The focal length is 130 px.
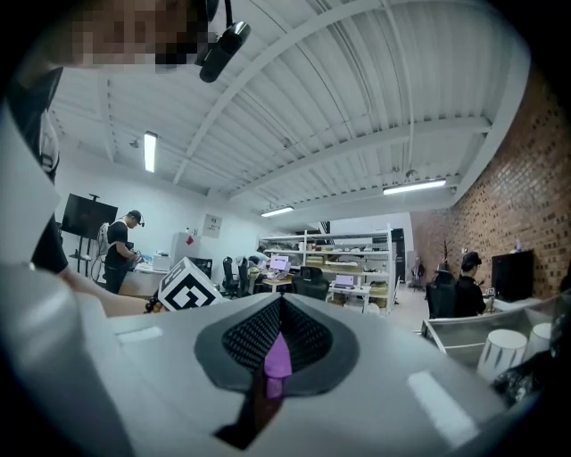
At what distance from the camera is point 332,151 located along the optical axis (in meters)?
2.256
